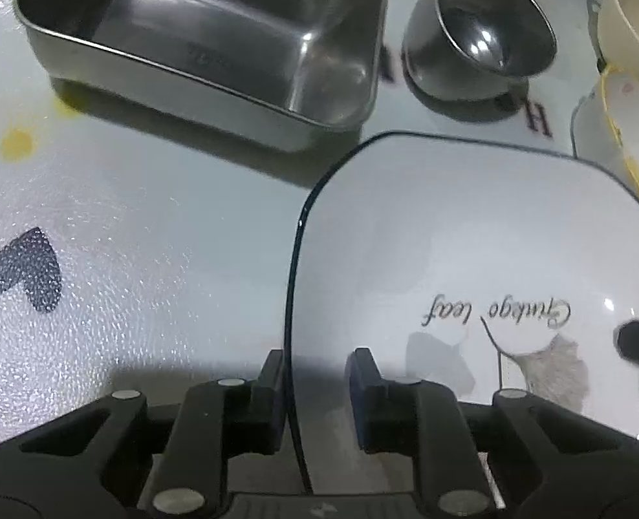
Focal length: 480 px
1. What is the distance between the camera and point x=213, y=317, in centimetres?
~17 cm
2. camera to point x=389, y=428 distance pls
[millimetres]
~96 mm
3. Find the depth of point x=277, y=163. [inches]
~8 in
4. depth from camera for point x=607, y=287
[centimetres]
~21 cm
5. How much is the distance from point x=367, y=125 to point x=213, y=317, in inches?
~5 in
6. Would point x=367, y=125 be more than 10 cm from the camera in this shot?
yes
